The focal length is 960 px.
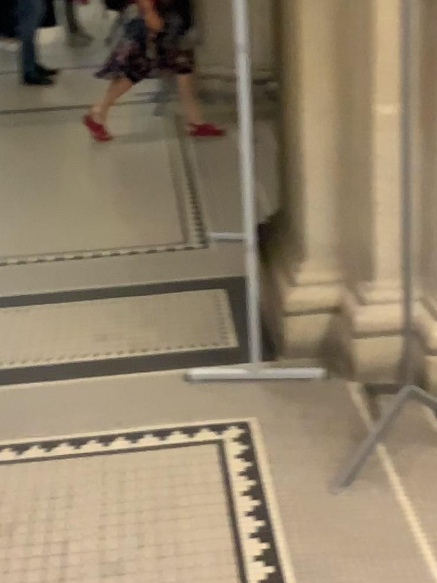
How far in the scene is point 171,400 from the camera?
2.94m

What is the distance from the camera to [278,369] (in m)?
3.10

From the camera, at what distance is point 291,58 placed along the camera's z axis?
9.34 feet

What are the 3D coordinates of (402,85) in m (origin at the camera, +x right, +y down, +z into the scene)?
(0.44, -0.49, 2.25)

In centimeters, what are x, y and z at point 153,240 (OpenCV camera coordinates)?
(-28, -22, 417)

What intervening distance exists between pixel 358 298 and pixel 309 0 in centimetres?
92

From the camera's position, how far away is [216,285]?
3.71m

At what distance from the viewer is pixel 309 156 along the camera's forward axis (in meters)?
2.97

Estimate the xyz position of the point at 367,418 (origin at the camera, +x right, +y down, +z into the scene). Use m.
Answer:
(0.42, 0.35, 2.74)

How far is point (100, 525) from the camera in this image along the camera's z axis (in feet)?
7.90

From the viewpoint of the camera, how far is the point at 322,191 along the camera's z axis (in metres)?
3.01

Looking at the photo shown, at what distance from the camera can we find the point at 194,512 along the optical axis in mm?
2432

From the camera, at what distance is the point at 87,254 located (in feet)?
13.4
